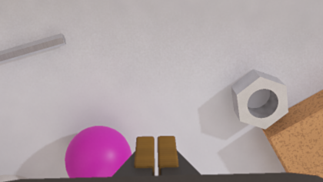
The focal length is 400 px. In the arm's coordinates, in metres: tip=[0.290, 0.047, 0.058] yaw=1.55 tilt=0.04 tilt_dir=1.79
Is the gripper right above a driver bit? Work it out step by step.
Driver bit: pixel (30, 49)
Going straight down, the gripper lands at: (147, 60)
Error right in the picture: about -0.072 m
Error up in the picture: about 0.011 m
Picture right, in the arm's axes = (cos(yaw), sin(yaw)) = (cos(1.55), sin(1.55)) = (0.021, 1.000)
Picture up, in the arm's axes = (-sin(yaw), cos(yaw)) = (-1.000, 0.021)
Move = error right * picture right + error up * picture up = -0.072 * (0.021, 1.000) + 0.011 * (-1.000, 0.021) = (-0.013, -0.072) m
Goal = tip + move = (0.290, 0.047) + (-0.013, -0.072) = (0.277, -0.025) m
Distance to move = sqrt((-0.013)^2 + (-0.072)^2) = 0.073 m
Lined up (within 0.02 m)? 0.073 >= 0.02, so no
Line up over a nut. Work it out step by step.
Nut: pixel (263, 112)
Going straight down, the gripper lands at: (147, 60)
Error right in the picture: about 0.077 m
Error up in the picture: about -0.035 m
Picture right, in the arm's axes = (cos(yaw), sin(yaw)) = (cos(1.55), sin(1.55)) = (0.021, 1.000)
Picture up, in the arm's axes = (-sin(yaw), cos(yaw)) = (-1.000, 0.021)
Move = error right * picture right + error up * picture up = 0.077 * (0.021, 1.000) + (-0.035) * (-1.000, 0.021) = (0.037, 0.076) m
Goal = tip + move = (0.290, 0.047) + (0.037, 0.076) = (0.327, 0.123) m
Distance to move = sqrt(0.037^2 + 0.076^2) = 0.085 m
Lined up already (within 0.02 m)? 0.085 >= 0.02, so no
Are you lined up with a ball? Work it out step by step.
Ball: pixel (96, 153)
Going straight down, the gripper lands at: (147, 60)
Error right in the picture: about -0.032 m
Error up in the picture: about -0.045 m
Picture right, in the arm's axes = (cos(yaw), sin(yaw)) = (cos(1.55), sin(1.55)) = (0.021, 1.000)
Picture up, in the arm's axes = (-sin(yaw), cos(yaw)) = (-1.000, 0.021)
Move = error right * picture right + error up * picture up = -0.032 * (0.021, 1.000) + (-0.045) * (-1.000, 0.021) = (0.044, -0.033) m
Goal = tip + move = (0.290, 0.047) + (0.044, -0.033) = (0.334, 0.014) m
Distance to move = sqrt(0.044^2 + (-0.033)^2) = 0.055 m
Lined up (within 0.02 m)? 0.055 >= 0.02, so no
